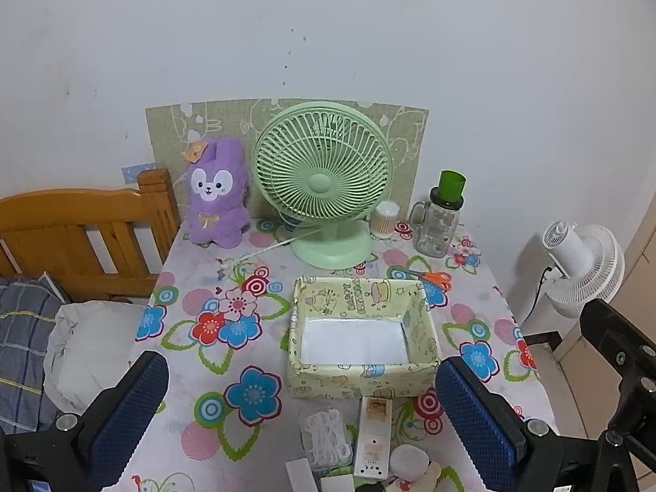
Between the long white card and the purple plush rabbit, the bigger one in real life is the purple plush rabbit.
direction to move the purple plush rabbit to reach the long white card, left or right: right
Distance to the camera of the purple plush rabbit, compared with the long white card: farther.
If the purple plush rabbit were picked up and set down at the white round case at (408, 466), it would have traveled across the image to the right.
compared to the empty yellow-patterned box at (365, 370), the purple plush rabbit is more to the left in this shot.
